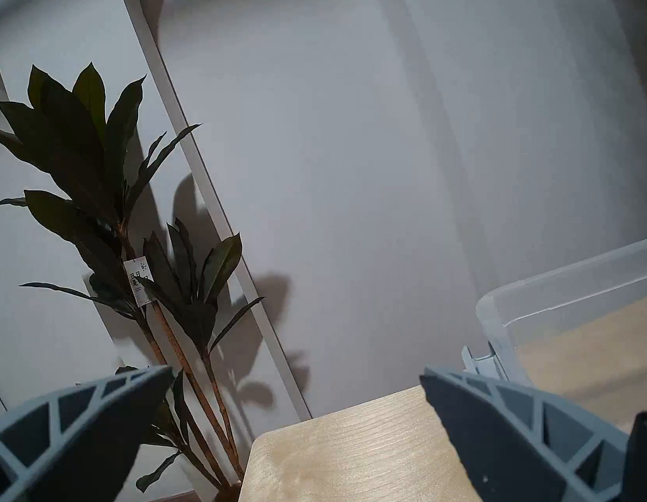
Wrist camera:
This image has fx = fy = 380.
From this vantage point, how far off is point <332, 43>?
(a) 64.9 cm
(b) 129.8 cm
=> (b)
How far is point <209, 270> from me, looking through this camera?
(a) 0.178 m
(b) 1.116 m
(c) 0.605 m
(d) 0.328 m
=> (b)
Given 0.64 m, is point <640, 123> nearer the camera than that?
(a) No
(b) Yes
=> (a)
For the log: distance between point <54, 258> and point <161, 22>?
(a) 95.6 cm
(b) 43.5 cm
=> (a)
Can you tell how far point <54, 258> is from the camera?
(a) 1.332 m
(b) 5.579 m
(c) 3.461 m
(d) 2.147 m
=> (a)
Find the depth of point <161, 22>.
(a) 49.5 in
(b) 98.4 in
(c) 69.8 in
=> (a)
